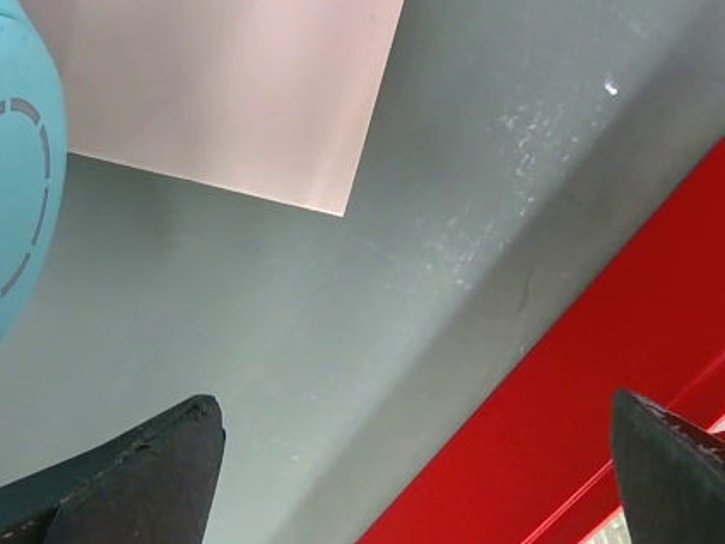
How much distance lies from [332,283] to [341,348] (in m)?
0.022

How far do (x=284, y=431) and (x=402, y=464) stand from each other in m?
0.042

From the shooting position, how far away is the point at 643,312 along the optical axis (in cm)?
16.3

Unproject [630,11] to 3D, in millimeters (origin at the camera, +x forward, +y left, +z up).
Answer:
(158, -64, 62)

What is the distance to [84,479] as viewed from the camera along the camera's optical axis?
9.6 centimetres

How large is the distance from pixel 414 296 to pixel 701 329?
0.258 ft

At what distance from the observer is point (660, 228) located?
17.4 cm

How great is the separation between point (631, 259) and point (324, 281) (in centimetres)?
8.5

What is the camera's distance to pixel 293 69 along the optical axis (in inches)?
5.75

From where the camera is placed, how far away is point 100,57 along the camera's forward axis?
0.142 metres

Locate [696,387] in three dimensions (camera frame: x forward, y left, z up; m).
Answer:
(0.137, -0.072, -0.025)

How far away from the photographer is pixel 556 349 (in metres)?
0.189

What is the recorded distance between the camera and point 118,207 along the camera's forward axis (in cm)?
17.6

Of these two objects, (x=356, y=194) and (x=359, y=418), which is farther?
(x=359, y=418)

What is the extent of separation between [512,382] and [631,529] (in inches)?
3.04

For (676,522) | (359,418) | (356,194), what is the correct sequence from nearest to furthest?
(676,522) < (356,194) < (359,418)

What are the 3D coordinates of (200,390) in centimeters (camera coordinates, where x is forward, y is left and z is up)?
(20.5, 4.9, -3.6)

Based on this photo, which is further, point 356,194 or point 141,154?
point 356,194

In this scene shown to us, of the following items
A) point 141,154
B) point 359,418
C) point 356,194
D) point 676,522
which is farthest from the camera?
point 359,418

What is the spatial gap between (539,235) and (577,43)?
5.1 centimetres

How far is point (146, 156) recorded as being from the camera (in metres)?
0.152

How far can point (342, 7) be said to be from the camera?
0.465 feet

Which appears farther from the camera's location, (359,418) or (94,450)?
(359,418)
